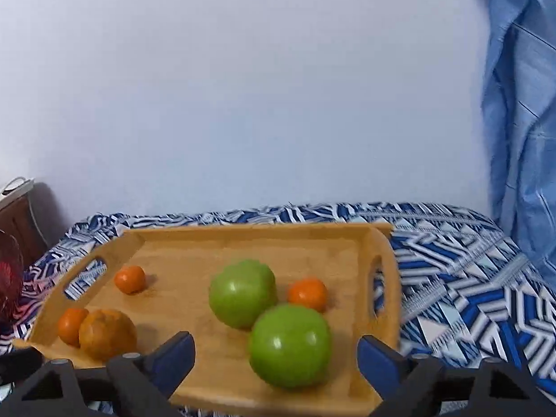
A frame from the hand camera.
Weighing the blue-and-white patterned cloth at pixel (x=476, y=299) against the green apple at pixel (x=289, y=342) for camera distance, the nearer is the green apple.
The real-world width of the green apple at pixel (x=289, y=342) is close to 5.2cm.
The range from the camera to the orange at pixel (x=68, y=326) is 26.5cm.
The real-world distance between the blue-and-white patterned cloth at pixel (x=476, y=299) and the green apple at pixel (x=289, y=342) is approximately 21.3cm.
